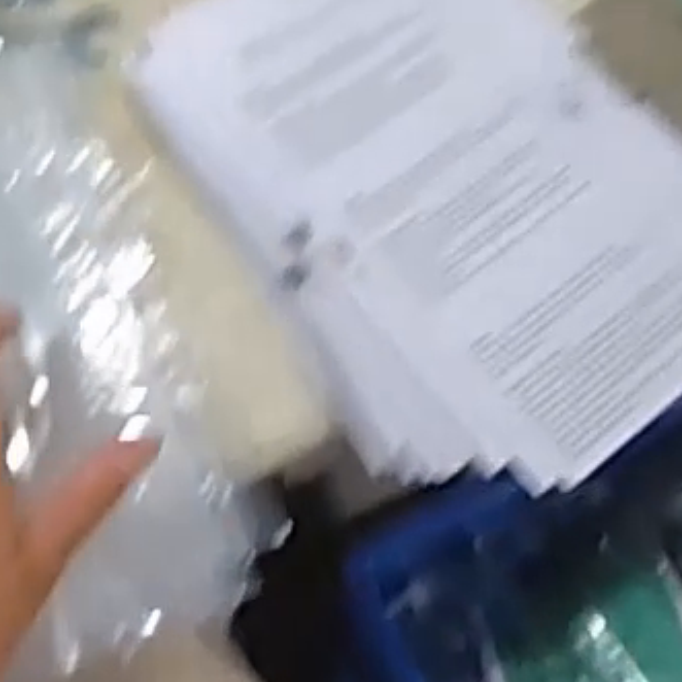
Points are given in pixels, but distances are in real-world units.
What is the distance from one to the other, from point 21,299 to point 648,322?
245mm

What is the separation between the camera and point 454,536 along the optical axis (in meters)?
0.916

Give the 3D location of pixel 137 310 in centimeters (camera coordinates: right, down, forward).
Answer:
(-8.0, -1.2, 46.2)

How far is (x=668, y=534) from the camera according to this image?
90.4 cm

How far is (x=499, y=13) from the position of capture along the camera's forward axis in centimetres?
51.0

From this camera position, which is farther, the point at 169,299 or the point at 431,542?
the point at 431,542

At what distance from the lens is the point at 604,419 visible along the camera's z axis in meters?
0.460

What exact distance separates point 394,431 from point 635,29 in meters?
0.220

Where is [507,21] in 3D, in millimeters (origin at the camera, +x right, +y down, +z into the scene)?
(72, -138, 509)

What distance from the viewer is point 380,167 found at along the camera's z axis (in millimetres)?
483

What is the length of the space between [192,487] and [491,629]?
469 mm

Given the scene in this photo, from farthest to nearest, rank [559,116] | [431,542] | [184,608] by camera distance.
1. [431,542]
2. [559,116]
3. [184,608]

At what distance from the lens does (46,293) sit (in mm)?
461

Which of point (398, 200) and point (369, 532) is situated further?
point (369, 532)

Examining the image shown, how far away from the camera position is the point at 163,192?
477 millimetres

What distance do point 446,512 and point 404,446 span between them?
1.599 ft

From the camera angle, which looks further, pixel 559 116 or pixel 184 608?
pixel 559 116

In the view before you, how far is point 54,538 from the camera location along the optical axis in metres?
0.388

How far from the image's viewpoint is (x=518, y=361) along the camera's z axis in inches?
18.27

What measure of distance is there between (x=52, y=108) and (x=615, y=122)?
0.238 meters

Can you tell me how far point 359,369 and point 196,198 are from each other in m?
0.095

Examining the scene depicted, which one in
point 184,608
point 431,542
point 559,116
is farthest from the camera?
point 431,542

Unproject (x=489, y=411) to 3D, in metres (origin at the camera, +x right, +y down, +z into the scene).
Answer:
(0.054, 0.025, 0.454)
